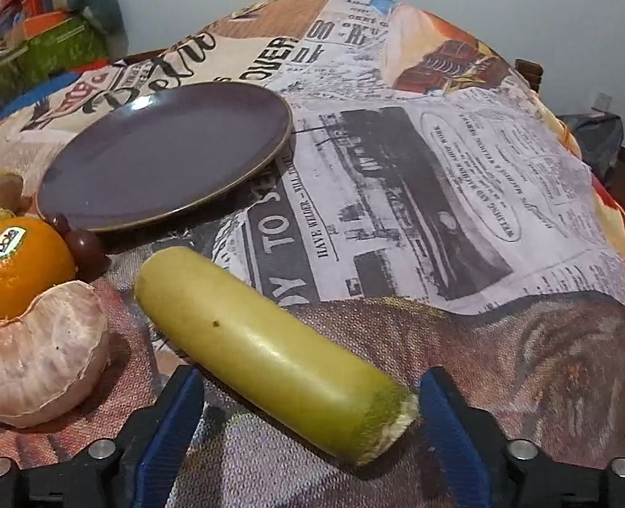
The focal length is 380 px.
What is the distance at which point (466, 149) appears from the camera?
26.6cm

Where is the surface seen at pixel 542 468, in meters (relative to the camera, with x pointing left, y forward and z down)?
(-0.050, 0.061, 0.045)

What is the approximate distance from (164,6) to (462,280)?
1.718 metres

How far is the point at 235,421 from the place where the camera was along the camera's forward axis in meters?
0.125

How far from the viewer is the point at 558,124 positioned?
45.1cm

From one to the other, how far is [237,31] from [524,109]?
1.425 ft

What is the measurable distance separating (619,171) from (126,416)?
1.942 metres

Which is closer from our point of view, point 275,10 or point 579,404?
point 579,404

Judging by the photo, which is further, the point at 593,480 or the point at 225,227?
the point at 225,227

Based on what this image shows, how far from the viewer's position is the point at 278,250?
0.183 metres

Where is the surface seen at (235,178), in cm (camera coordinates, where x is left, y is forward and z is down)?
(4.3, 20.7, -4.2)

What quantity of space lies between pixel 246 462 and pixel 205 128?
23.7 centimetres

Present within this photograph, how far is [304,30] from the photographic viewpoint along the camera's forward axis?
0.501 metres

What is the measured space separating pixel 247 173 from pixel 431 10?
54.80 inches

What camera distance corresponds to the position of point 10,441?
106mm

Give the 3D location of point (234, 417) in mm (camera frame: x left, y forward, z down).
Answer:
(28, 126, 58)

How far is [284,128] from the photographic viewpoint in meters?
0.239

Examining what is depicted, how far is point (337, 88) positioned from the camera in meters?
0.361

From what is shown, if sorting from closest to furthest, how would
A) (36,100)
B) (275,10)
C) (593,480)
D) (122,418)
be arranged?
(593,480) < (122,418) < (275,10) < (36,100)

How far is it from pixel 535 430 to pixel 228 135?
0.842 feet

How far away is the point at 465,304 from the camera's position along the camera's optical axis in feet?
0.589

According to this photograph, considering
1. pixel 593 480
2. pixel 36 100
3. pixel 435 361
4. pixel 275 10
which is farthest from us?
pixel 36 100

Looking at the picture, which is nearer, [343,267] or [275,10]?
[343,267]
